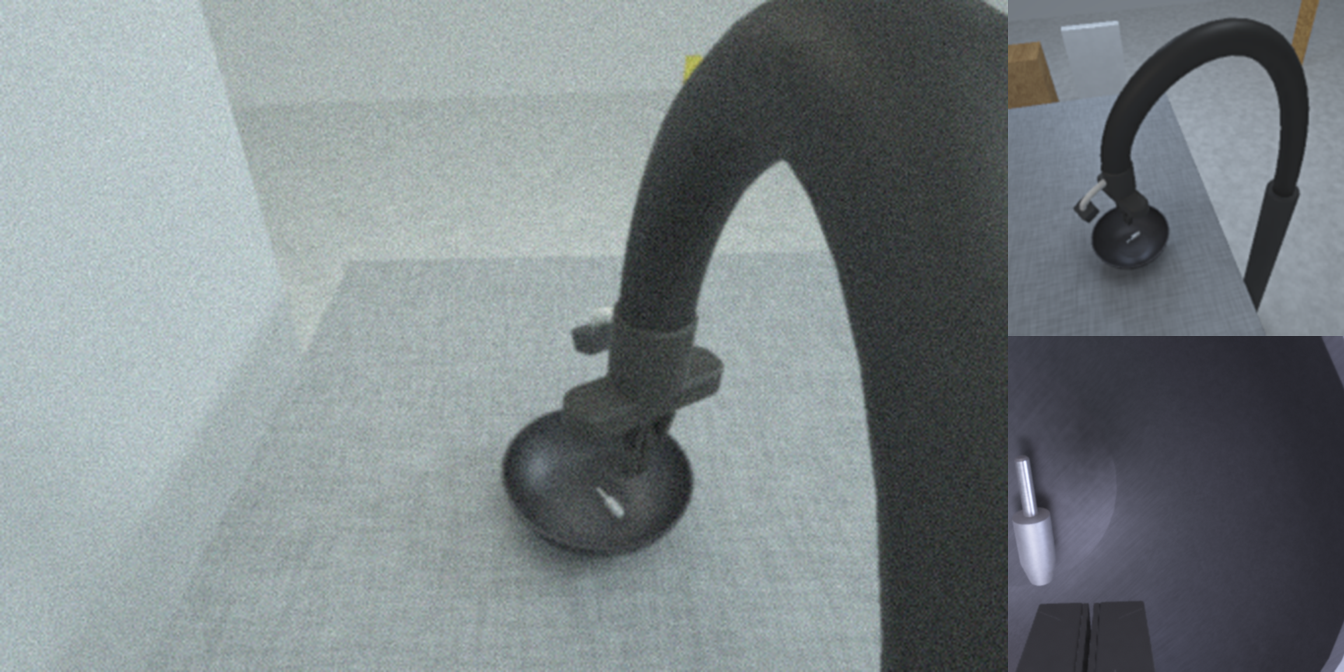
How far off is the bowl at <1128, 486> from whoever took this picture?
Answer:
Around 146 mm
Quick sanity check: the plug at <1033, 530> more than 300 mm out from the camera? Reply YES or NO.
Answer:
NO
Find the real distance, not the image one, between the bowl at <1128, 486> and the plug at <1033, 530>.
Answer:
Around 30 mm
